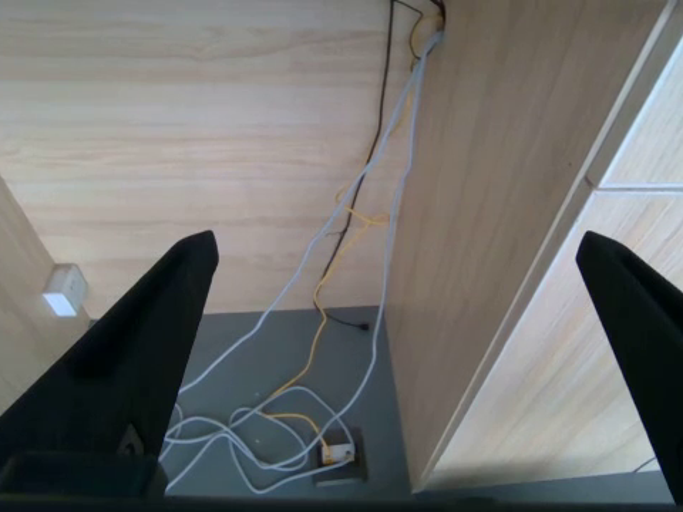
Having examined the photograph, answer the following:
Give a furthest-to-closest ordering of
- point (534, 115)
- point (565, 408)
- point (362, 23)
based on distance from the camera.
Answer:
point (362, 23)
point (565, 408)
point (534, 115)

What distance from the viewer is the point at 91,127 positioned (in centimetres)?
85.5

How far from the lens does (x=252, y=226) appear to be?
102.5 cm

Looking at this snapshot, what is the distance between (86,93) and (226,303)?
1.822ft

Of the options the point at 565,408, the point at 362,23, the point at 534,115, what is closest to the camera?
the point at 534,115

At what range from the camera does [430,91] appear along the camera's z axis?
0.762 m

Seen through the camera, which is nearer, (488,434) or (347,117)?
(488,434)

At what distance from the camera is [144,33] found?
2.463 ft

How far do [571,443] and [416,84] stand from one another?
61.1 centimetres

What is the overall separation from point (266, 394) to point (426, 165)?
0.618 meters

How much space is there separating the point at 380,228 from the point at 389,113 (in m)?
0.273

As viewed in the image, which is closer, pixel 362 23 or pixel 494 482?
pixel 362 23

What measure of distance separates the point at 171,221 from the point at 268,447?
1.666 feet

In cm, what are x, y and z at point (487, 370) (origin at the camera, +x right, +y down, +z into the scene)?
(17.0, 13.6, 55.8)

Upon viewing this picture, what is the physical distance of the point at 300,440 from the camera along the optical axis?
1.029m

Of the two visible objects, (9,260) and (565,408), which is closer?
(565,408)

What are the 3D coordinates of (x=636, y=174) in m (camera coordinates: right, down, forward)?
(0.209, -0.057, 0.339)

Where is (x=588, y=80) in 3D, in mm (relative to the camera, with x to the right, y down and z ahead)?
(178, -126, 348)

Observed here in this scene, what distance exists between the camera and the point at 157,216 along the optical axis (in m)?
0.997

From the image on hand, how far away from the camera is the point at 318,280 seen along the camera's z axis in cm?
115.4

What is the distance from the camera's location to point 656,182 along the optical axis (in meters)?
0.346

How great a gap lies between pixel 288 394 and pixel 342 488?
0.744 feet

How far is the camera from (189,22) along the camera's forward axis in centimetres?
74.3
